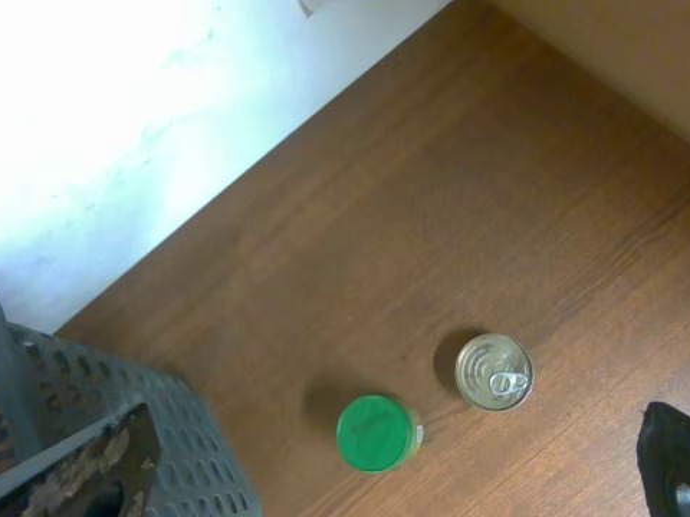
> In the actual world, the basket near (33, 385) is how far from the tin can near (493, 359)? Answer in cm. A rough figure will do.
37 centimetres
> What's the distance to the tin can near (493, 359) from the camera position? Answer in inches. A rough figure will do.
18 inches
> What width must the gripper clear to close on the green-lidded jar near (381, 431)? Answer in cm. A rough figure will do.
7 centimetres
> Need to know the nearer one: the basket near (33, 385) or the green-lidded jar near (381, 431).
the basket
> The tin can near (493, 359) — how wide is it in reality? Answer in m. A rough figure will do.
0.07 metres
